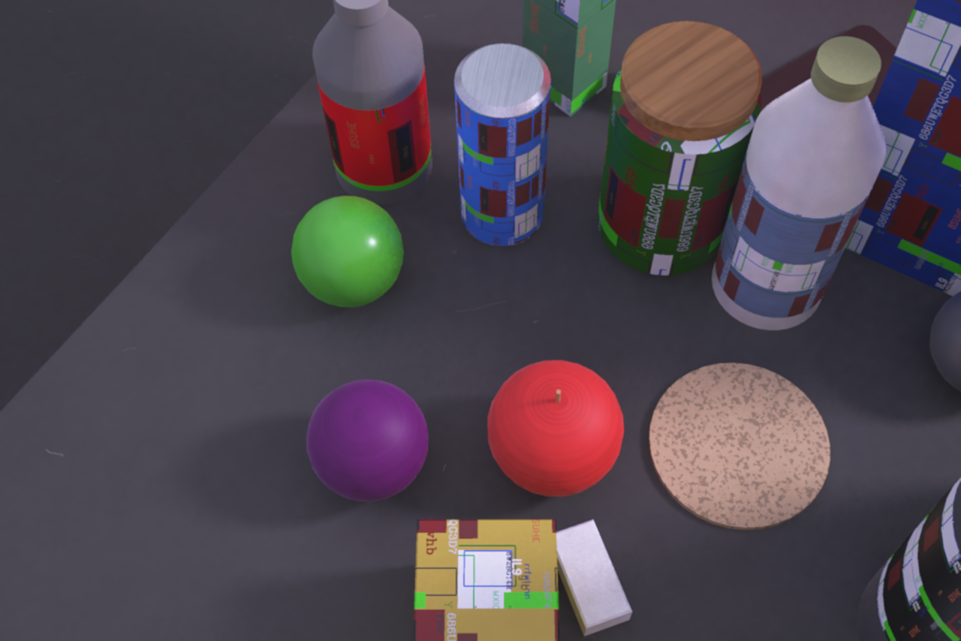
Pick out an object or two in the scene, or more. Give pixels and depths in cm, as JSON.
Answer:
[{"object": "coaster", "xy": [739, 446], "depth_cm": 68.0}]

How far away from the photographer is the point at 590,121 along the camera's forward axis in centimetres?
80.4

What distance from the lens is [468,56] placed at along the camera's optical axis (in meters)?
0.66

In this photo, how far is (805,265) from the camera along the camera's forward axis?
65.8 cm

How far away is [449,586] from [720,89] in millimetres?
292

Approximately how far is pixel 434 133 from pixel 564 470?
281 mm

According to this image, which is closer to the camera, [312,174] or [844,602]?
[844,602]

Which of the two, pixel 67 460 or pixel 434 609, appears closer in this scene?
pixel 434 609

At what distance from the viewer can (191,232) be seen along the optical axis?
0.77m

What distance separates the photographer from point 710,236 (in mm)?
712

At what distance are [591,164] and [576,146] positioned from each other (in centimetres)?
1.7

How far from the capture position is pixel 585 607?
0.62 meters

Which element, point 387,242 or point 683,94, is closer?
point 683,94

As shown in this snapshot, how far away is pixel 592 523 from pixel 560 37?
0.31m

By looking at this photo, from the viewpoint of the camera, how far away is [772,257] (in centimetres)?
65.7

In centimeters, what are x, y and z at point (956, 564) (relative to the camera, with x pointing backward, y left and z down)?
(-49.7, -19.9, 10.2)

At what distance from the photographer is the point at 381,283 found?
27.52 inches

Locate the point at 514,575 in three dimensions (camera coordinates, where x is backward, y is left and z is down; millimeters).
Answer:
(-577, -17, 123)
